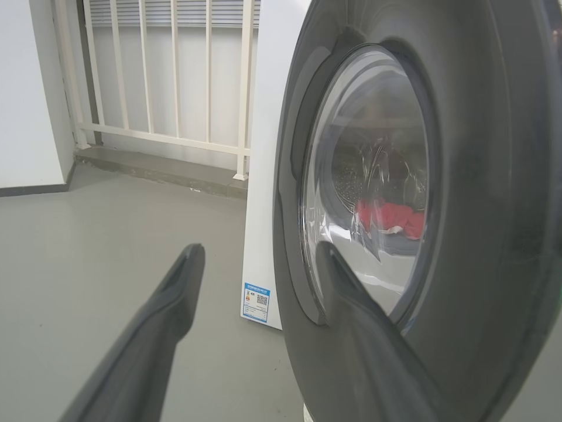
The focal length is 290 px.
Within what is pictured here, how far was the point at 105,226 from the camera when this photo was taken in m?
1.120

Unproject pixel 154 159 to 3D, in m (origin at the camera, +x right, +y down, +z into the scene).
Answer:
(-0.775, -0.313, 1.708)

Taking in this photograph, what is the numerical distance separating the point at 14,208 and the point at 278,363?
54.56 inches

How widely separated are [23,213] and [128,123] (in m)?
0.730

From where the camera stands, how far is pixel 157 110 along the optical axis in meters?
1.544

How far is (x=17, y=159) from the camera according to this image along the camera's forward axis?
123.3 centimetres

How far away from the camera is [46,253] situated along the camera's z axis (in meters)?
0.910

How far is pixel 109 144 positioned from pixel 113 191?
1.600 ft

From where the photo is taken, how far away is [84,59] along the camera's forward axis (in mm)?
1539

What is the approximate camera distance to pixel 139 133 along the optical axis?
158.4cm

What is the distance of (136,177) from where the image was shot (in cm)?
164.3

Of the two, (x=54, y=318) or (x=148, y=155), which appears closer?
(x=54, y=318)

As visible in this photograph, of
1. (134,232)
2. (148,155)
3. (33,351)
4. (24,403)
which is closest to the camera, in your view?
(24,403)

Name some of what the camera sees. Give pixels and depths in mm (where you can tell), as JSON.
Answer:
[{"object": "door", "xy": [499, 205]}, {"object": "white railing", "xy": [148, 87], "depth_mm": 1500}]

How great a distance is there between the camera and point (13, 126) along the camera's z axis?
1183 mm

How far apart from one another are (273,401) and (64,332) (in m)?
0.527

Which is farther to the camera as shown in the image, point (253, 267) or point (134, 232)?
point (134, 232)

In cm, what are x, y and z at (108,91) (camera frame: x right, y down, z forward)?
(-99.1, -68.5, 158.5)
